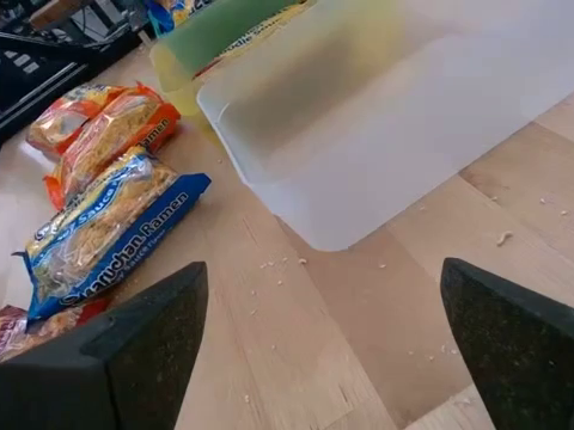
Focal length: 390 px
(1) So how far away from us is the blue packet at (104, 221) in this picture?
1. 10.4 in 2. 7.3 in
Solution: 1.
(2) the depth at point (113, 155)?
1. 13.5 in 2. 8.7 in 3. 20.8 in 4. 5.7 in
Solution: 1.
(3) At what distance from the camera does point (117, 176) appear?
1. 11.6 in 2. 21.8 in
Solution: 1.
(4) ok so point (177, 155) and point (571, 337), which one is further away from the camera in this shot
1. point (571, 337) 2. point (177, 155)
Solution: 2.
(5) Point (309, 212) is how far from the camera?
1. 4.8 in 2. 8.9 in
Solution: 2.
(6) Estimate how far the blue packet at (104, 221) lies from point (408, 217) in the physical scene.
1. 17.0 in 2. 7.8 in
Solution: 2.
